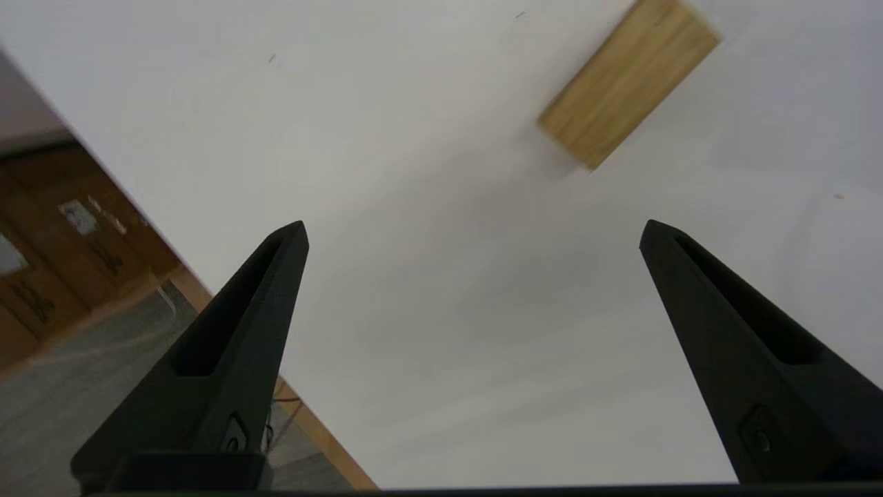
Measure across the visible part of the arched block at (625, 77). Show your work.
Real span: about 2.9 cm
Endpoints: (598, 50), (656, 107)
Span in pixels = sqrt((656 - 598)^2 + (107 - 50)^2) = 81 px
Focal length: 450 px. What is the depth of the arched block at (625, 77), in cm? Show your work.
Depth = focal length * real span / span in pixels = 450 * 2.9 / 81 = 16.1 cm
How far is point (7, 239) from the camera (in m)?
0.733
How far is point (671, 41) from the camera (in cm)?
15.0
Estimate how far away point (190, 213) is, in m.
0.271
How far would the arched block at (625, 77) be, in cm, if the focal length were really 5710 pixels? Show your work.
Depth = focal length * real span / span in pixels = 5710 * 2.9 / 81 = 204.4 cm
